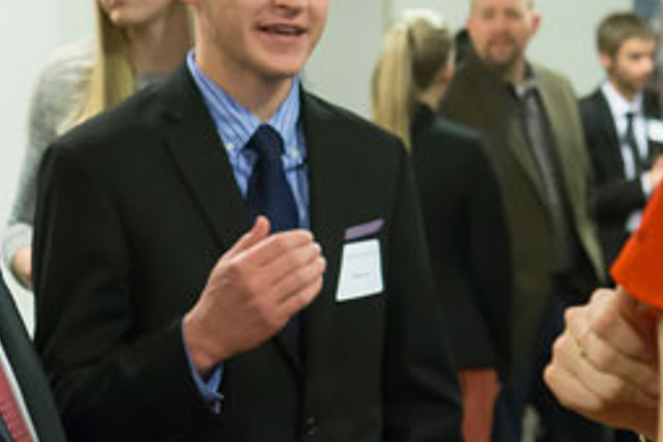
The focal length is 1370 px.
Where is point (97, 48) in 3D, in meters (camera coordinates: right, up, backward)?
(-0.50, 0.37, -2.89)

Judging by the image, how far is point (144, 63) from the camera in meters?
2.90

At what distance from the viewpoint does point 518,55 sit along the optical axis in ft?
17.3

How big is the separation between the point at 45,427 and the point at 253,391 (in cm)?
48

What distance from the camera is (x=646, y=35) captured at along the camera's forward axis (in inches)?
236

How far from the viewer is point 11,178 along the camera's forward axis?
485cm

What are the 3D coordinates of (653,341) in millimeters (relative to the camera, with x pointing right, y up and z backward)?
(255, -95, -1108)

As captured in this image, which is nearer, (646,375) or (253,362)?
(646,375)

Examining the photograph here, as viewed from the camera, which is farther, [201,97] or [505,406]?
[505,406]

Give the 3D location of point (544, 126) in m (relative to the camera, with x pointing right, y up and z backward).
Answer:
(0.75, 0.33, -4.85)

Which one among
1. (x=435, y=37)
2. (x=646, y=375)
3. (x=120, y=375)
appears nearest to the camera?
(x=646, y=375)

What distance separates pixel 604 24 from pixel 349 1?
208 centimetres

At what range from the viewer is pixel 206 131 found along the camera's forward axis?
1928 millimetres

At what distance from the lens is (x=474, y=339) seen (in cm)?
410

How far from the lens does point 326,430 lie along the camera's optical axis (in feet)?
6.12

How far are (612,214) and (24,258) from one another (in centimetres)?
271

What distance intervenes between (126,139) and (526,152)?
299cm

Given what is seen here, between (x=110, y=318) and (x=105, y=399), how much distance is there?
0.14 m

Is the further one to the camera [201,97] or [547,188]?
[547,188]

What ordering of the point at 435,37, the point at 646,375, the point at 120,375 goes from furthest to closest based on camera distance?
the point at 435,37
the point at 120,375
the point at 646,375

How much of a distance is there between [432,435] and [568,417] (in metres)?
2.65

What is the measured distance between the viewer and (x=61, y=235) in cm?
188

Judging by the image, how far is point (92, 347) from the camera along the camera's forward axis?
6.03 ft
